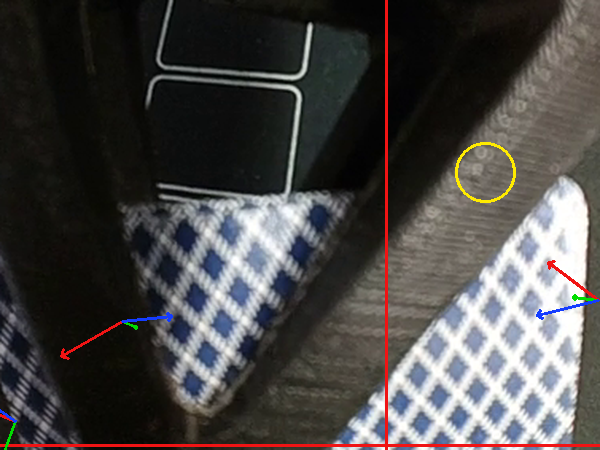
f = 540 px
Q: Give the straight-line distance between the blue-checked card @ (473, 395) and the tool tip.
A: 50 mm
